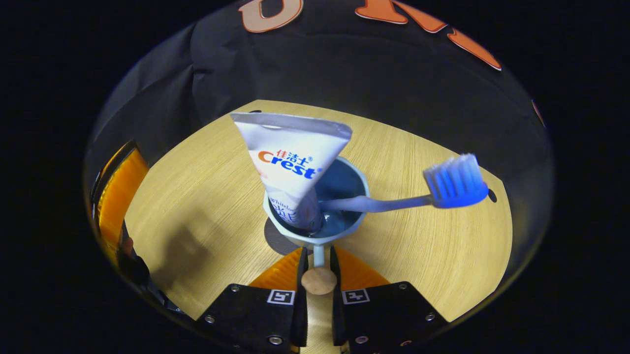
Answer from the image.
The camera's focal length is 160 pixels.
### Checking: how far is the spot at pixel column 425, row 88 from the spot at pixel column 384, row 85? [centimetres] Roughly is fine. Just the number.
11

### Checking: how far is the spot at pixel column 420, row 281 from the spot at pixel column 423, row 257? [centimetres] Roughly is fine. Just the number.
4

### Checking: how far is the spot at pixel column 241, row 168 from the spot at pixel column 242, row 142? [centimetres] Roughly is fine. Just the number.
11

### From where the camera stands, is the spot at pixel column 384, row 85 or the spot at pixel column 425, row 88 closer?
spot at pixel column 425, row 88

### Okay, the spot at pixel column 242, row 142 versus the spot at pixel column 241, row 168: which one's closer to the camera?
spot at pixel column 241, row 168

